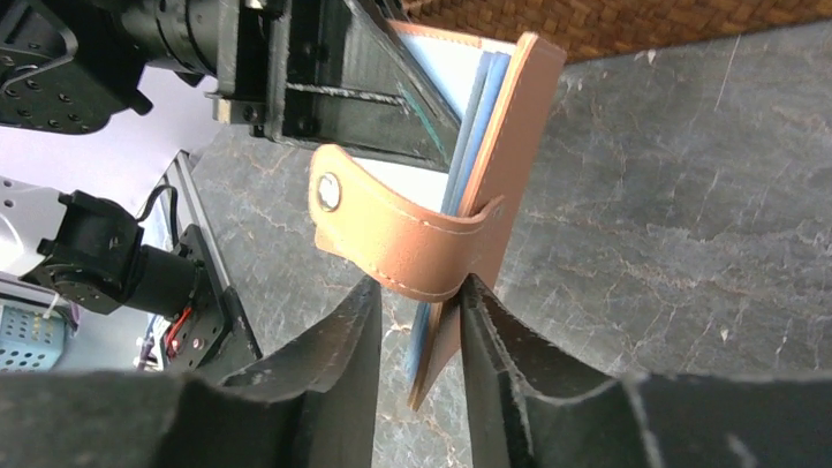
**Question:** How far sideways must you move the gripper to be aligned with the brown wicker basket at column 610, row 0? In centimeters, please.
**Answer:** Right 9.6 centimeters.

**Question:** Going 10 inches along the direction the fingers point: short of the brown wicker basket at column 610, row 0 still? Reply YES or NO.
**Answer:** NO.

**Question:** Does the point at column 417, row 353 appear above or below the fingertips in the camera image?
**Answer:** Below.

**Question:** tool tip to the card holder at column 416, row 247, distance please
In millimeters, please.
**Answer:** 35 millimeters.

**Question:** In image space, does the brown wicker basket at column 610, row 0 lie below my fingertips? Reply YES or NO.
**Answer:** NO.

